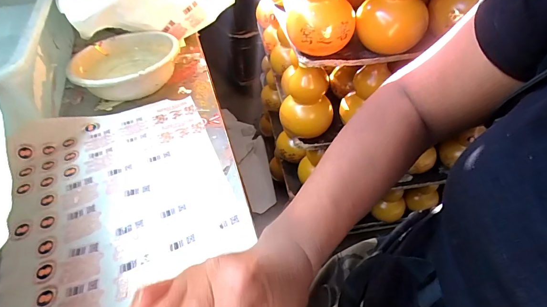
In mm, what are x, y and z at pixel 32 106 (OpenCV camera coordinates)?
(-343, -66, 462)

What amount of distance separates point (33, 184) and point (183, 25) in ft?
1.357

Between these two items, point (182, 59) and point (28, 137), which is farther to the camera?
point (182, 59)

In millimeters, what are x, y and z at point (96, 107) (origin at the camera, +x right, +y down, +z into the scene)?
(-311, -81, 571)

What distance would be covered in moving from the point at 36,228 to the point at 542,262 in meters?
0.490

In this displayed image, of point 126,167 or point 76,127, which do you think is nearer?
point 126,167

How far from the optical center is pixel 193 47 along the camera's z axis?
70.4 centimetres

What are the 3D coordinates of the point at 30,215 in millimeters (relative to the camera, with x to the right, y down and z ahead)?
(-307, 79, 412)

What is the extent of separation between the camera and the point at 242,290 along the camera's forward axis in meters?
0.161

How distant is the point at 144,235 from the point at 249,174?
33.60 inches

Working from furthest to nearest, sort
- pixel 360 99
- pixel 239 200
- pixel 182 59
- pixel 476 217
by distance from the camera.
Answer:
pixel 182 59 > pixel 360 99 > pixel 239 200 > pixel 476 217

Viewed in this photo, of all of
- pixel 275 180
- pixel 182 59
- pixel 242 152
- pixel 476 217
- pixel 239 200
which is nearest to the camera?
pixel 476 217

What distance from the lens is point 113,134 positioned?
51.0cm

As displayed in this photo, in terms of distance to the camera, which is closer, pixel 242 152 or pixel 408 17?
pixel 408 17

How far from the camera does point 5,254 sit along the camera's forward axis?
383 millimetres

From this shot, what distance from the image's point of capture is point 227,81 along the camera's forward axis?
148.3cm

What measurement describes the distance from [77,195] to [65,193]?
0.019m

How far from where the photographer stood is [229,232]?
378 mm

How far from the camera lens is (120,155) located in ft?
1.544

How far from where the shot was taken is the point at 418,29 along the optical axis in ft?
1.523

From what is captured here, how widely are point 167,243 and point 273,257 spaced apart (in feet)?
0.724

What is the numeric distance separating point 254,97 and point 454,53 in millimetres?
1359

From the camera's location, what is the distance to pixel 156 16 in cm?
64.8
